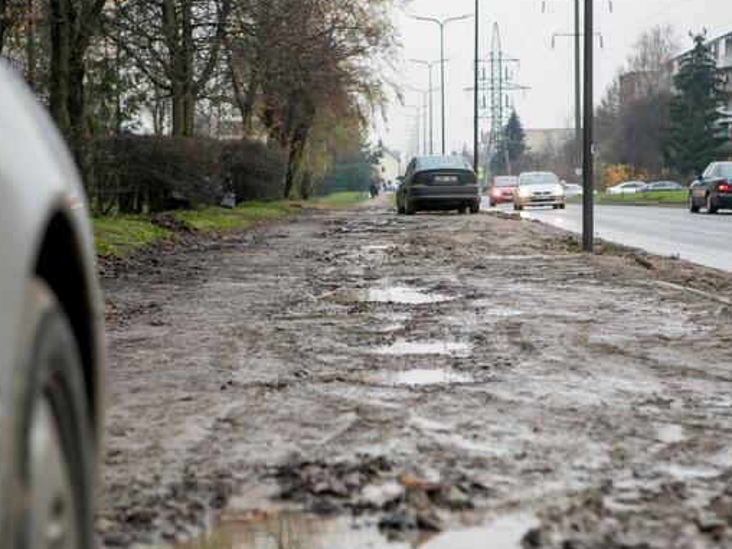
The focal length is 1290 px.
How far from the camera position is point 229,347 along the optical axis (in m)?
8.54

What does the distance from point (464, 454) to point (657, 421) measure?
3.82 ft

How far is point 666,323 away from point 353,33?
29.4 meters

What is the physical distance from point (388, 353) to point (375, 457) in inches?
125

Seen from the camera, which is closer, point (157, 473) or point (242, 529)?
point (242, 529)

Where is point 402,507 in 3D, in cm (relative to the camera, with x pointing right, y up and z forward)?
(12, -78, 430)

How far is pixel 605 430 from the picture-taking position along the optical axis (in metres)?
5.60

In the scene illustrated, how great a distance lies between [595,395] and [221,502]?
273 centimetres

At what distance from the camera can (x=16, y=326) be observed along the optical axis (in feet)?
6.60

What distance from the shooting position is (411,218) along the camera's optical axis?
3566cm

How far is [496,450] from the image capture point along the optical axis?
17.0 feet

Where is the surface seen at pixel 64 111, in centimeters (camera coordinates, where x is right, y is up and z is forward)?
(-504, 272, 2136)

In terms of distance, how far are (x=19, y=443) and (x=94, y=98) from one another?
1431 inches

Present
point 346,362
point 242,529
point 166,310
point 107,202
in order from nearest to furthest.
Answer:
point 242,529 → point 346,362 → point 166,310 → point 107,202

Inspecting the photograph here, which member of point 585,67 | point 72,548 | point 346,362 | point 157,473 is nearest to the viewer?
point 72,548

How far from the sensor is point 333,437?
542cm

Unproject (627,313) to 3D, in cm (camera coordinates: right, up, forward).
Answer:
(214, -32, 1060)

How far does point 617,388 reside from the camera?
22.2ft

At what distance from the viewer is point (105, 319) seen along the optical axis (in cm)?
1062

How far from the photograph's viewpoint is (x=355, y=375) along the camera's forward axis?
7.22 metres

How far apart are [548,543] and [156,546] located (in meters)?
1.18

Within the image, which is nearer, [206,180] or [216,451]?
[216,451]

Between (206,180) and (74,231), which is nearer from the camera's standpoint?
(74,231)
